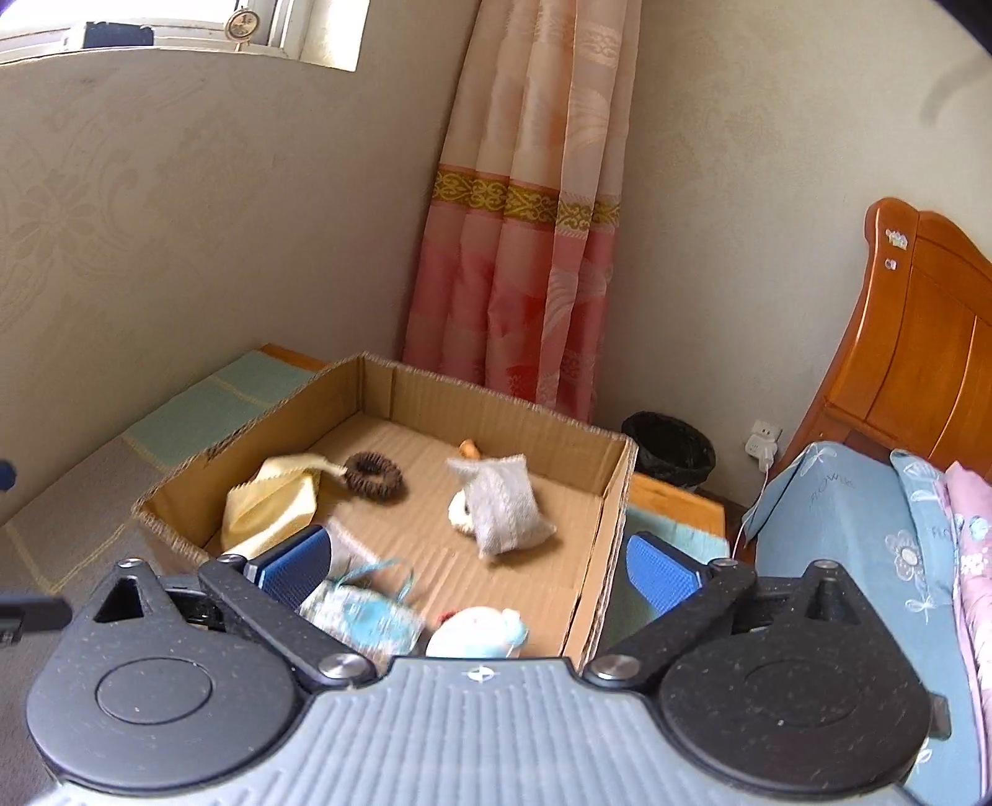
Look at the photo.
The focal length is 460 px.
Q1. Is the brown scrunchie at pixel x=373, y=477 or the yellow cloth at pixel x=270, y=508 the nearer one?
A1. the yellow cloth

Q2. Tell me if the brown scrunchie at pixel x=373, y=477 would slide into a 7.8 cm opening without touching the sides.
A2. yes

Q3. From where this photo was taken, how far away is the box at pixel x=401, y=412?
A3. 41.4 cm

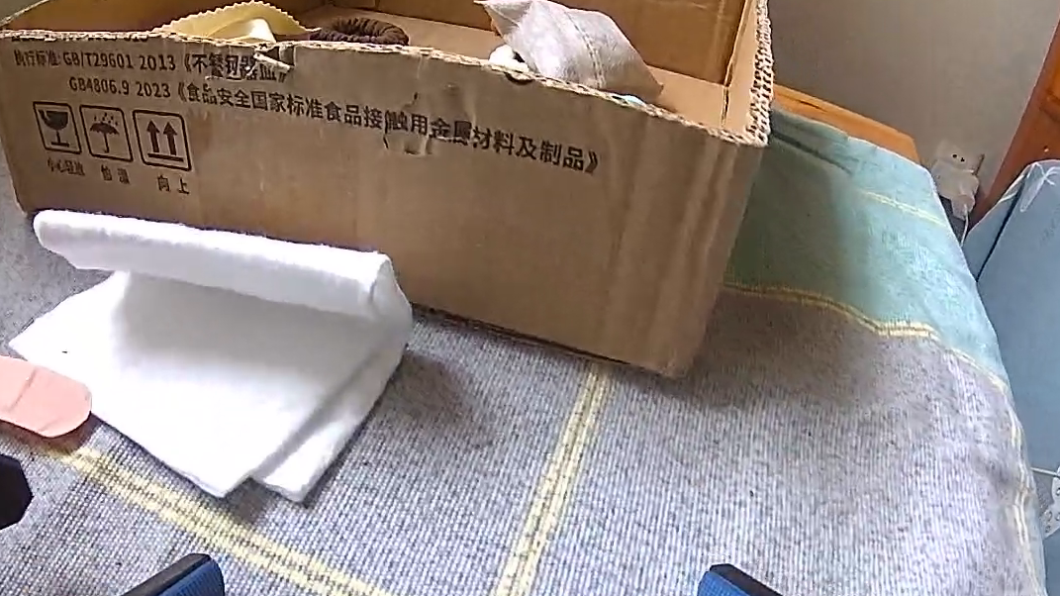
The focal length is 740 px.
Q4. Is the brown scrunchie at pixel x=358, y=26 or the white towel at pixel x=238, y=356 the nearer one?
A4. the white towel

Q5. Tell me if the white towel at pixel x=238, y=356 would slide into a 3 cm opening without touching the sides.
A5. no

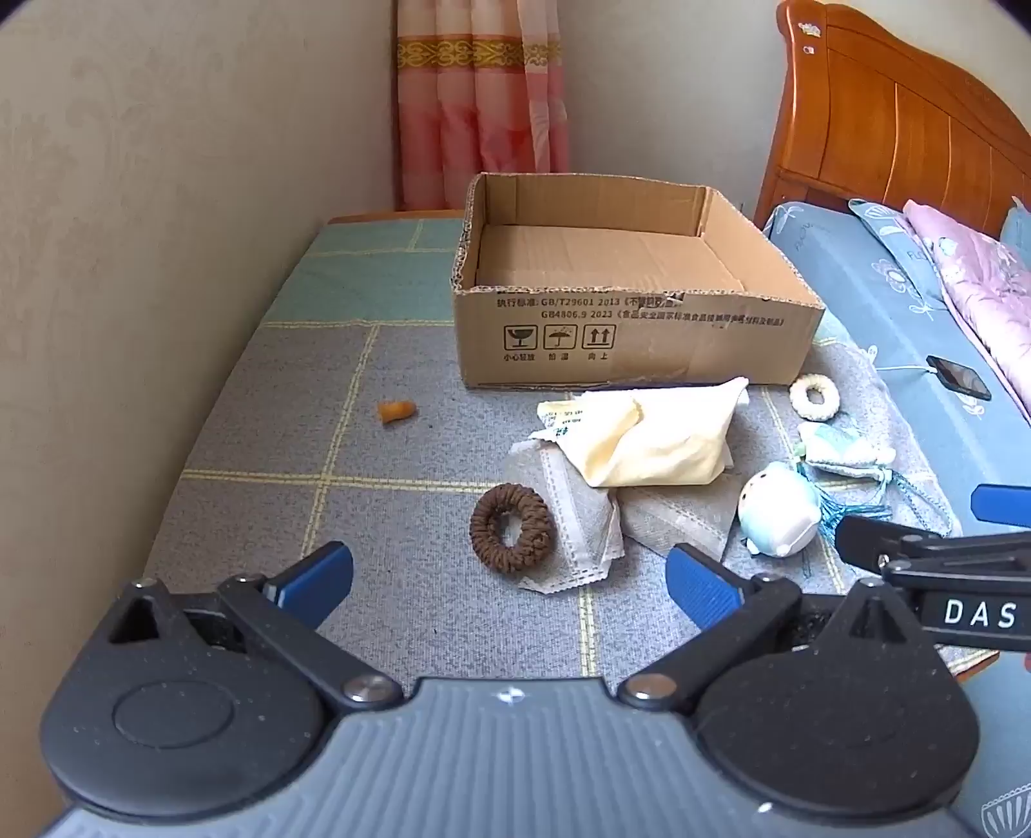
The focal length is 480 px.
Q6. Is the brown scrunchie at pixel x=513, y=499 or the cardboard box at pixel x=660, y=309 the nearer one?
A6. the brown scrunchie

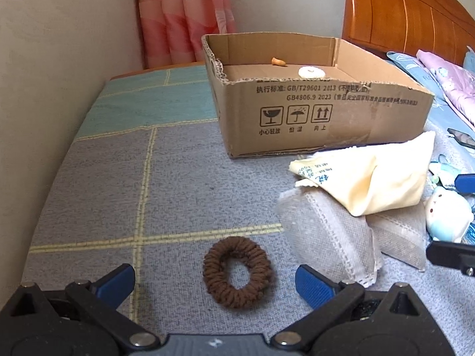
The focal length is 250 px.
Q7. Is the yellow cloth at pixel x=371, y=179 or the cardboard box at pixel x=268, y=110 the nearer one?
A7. the yellow cloth

